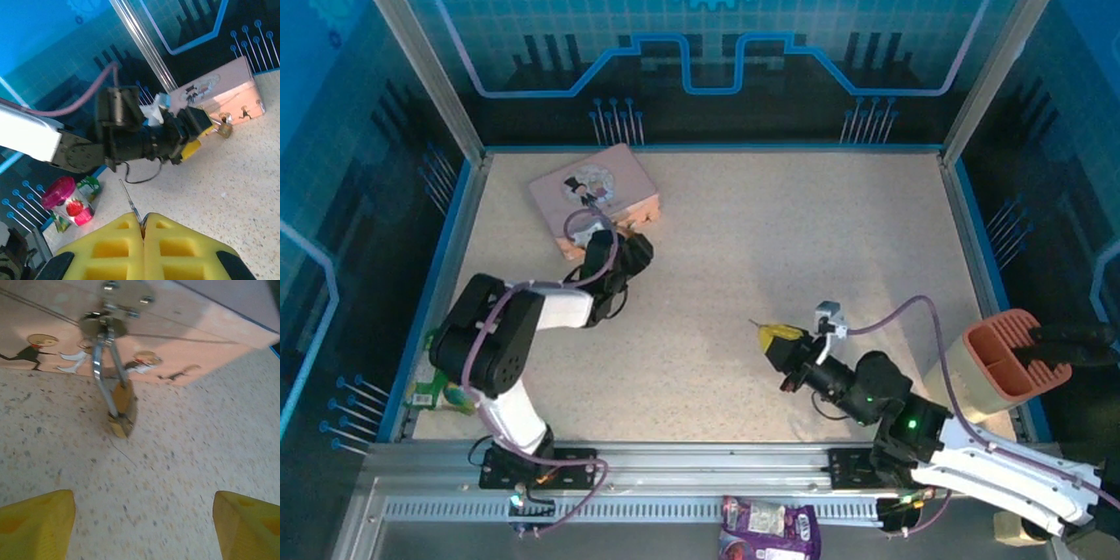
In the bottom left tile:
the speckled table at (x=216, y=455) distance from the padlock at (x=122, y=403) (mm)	119
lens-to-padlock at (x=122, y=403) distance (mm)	133
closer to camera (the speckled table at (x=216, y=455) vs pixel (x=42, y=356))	pixel (x=42, y=356)
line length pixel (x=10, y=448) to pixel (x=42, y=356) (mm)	50
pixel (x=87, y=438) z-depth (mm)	140
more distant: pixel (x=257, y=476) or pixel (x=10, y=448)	pixel (x=257, y=476)
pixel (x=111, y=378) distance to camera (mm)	162
